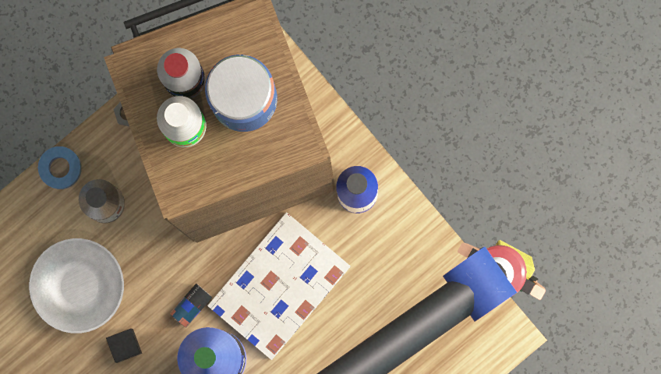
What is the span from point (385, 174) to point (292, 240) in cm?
17.5

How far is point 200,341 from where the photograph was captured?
3584 millimetres

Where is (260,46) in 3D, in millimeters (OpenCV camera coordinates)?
(-91, -184, 3317)

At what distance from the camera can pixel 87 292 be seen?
12.655ft

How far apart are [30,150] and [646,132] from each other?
3.641ft

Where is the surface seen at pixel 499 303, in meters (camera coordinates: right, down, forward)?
(0.219, 0.151, 3.296)

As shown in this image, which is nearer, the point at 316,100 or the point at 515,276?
the point at 515,276

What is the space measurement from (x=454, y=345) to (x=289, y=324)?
0.252 meters

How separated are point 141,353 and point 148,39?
0.677 metres

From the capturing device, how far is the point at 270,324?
3.838 metres

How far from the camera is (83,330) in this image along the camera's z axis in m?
3.814

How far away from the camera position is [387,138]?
4570 mm

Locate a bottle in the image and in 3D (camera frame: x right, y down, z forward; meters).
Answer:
(101, 201), at (-0.337, 0.021, 3.734)

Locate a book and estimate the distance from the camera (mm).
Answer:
(279, 286), 3842 mm

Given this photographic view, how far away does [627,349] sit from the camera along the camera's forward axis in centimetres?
453.6

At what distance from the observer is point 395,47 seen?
458.2 centimetres

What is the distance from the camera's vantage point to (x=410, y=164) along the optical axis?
4566 mm

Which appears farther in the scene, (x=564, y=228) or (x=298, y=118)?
(x=564, y=228)

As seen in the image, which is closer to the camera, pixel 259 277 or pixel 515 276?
pixel 515 276
